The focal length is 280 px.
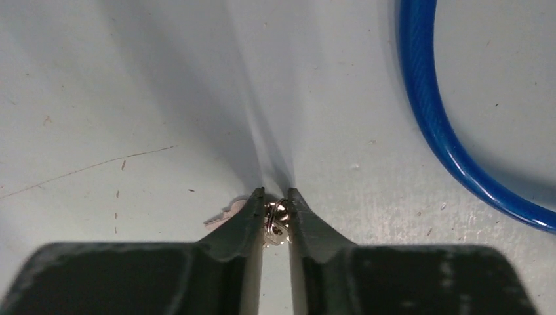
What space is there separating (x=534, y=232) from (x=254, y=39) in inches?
7.86

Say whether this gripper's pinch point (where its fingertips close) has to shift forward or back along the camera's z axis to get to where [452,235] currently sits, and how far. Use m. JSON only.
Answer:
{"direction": "forward", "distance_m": 0.022}

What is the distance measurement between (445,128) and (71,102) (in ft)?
0.551

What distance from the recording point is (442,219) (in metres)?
0.164

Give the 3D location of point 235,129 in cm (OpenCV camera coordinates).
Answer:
(-2.1, -1.3, 13.3)

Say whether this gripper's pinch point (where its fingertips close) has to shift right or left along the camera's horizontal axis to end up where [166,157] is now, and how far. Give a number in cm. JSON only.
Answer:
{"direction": "left", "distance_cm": 5.5}

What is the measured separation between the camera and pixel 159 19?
0.109 meters

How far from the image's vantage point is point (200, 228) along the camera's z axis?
16.2 centimetres

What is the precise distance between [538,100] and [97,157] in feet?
0.696

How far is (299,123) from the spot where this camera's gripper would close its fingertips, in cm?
4.0

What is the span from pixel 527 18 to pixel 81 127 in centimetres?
19.7

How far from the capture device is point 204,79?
0.121 metres

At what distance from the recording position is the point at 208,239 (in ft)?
0.272

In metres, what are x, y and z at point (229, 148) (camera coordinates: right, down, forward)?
(-0.025, -0.004, 0.138)

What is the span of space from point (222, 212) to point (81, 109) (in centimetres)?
8.4

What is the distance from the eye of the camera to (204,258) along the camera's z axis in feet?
0.133

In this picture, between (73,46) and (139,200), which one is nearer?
(73,46)

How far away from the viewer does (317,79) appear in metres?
0.122

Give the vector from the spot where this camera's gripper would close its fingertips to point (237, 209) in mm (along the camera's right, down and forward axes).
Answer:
(-22, 9, 6)

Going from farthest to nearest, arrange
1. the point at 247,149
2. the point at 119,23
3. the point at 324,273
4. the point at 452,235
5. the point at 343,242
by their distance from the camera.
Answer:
1. the point at 452,235
2. the point at 247,149
3. the point at 119,23
4. the point at 343,242
5. the point at 324,273

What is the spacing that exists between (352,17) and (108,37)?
0.098 metres

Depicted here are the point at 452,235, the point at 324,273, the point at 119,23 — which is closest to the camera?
the point at 324,273

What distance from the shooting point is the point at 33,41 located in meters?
0.112

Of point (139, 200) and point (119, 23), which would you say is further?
point (139, 200)

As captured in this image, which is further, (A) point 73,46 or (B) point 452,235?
(B) point 452,235

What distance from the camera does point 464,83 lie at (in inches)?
4.92

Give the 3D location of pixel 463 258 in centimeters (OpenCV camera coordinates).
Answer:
(2.2, 1.2, 3.3)
